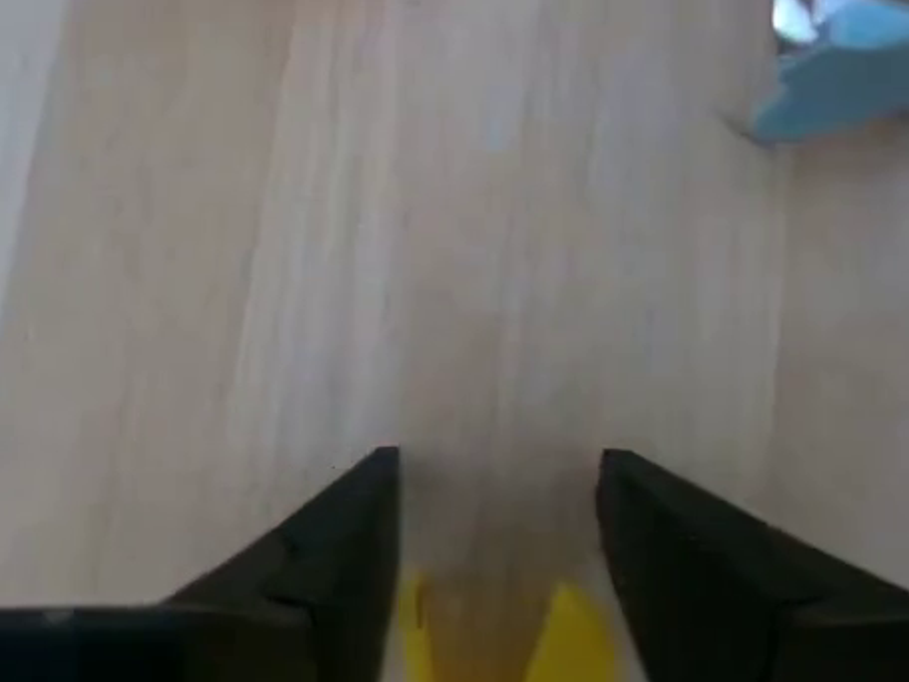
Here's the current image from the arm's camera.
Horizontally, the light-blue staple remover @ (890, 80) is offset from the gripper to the right.
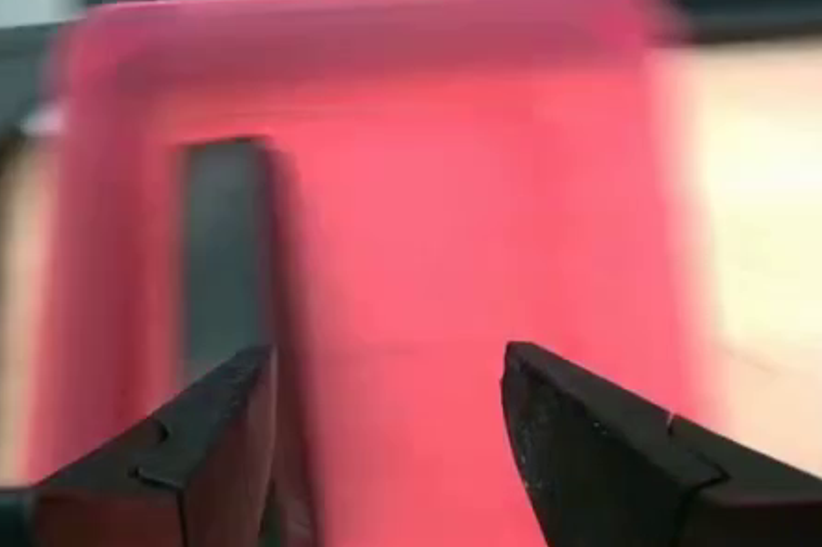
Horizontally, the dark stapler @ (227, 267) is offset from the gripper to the left.
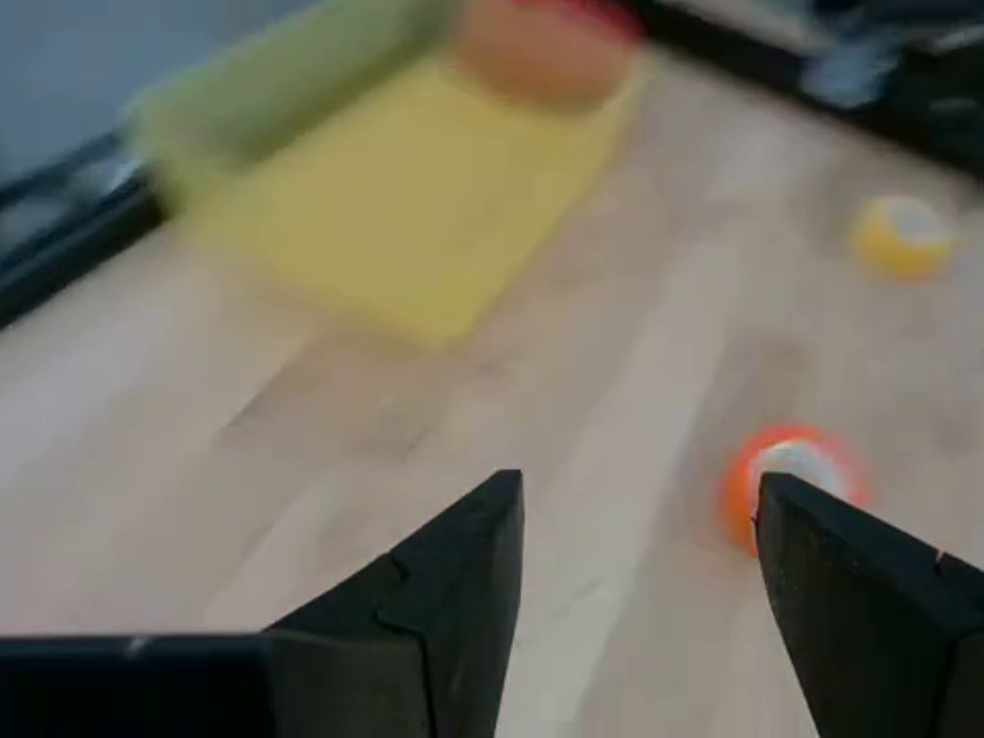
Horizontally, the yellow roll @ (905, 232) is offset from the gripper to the right.
